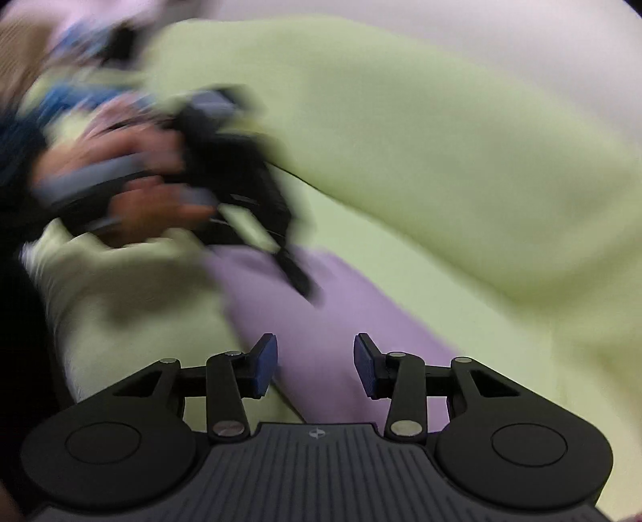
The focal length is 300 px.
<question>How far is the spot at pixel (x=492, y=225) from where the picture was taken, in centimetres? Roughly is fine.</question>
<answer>44</answer>
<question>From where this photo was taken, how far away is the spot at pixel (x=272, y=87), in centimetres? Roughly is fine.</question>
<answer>59</answer>
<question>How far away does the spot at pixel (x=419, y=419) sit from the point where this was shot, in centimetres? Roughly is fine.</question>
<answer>6</answer>
